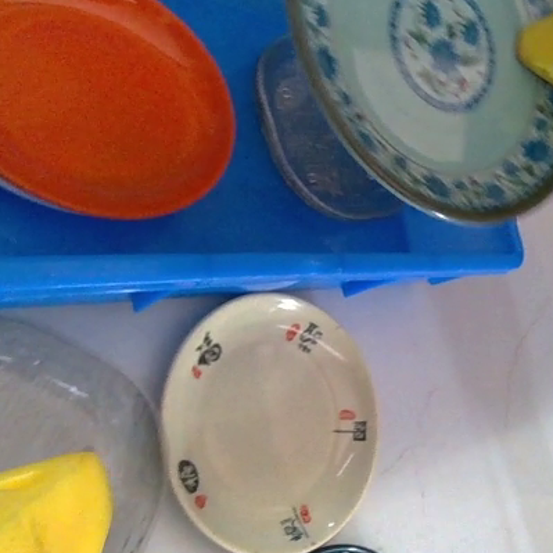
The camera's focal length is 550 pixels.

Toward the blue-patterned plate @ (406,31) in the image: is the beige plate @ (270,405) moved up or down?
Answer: Up.
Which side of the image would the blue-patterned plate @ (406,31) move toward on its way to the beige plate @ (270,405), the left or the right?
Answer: Left.
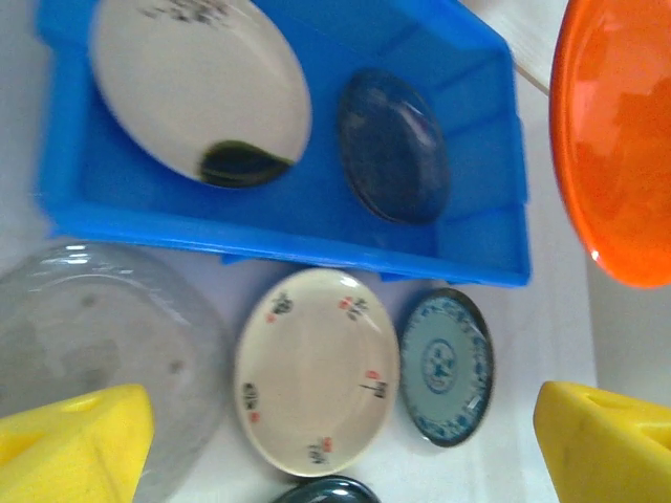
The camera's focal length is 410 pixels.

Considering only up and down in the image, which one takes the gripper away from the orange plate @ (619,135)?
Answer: Down.
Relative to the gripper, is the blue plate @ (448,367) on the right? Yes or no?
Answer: Yes.
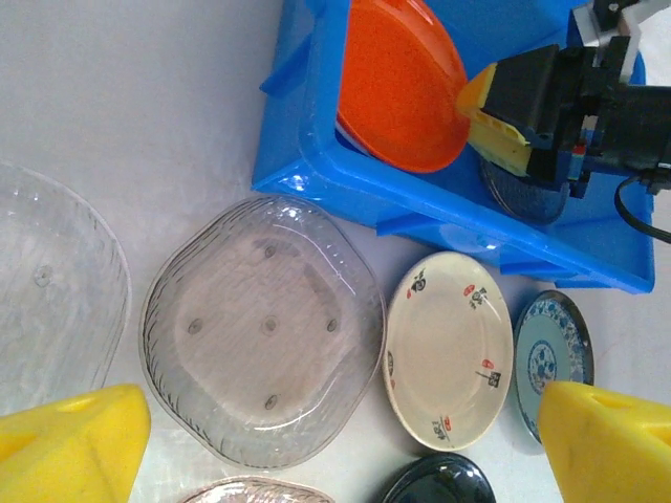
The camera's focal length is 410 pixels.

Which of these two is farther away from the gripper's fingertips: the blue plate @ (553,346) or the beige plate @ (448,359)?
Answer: The blue plate.
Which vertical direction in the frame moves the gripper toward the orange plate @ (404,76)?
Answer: Up.
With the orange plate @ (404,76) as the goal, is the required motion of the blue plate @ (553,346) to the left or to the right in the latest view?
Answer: Left.
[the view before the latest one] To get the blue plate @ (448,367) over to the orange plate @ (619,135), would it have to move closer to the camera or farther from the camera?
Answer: Closer.
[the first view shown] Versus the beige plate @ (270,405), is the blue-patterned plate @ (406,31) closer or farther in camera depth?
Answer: Closer.
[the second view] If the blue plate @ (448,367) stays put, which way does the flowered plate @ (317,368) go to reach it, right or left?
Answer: Right.
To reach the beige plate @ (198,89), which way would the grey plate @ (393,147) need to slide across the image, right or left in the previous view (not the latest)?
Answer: Left.
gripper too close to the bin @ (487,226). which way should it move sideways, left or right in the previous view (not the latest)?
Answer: Left.
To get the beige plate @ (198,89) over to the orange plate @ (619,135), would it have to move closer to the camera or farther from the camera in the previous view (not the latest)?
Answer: Closer.
